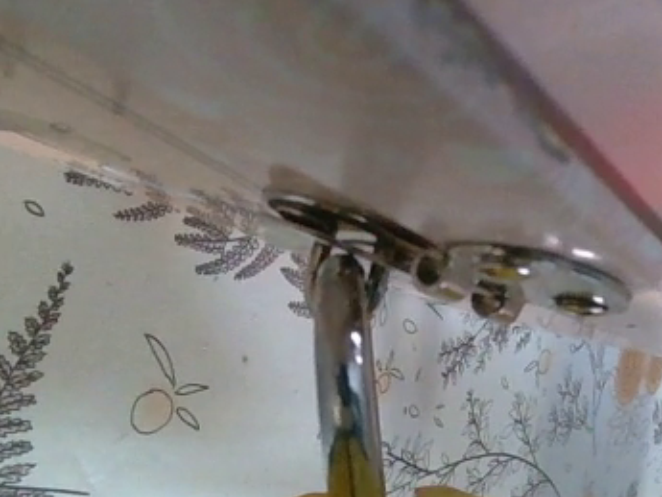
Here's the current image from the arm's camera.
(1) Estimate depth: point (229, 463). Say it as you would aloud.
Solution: fourteen centimetres
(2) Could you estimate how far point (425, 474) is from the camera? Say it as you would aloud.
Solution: twenty-one centimetres
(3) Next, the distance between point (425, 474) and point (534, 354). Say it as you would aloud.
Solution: six centimetres
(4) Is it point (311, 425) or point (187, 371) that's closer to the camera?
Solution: point (187, 371)
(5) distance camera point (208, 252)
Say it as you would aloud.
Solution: thirteen centimetres
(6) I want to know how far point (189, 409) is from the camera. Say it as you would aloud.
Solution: thirteen centimetres
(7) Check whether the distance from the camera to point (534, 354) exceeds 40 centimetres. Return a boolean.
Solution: false
